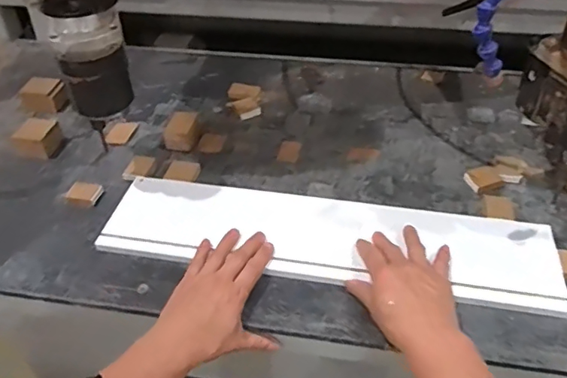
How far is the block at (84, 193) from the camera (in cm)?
66.4
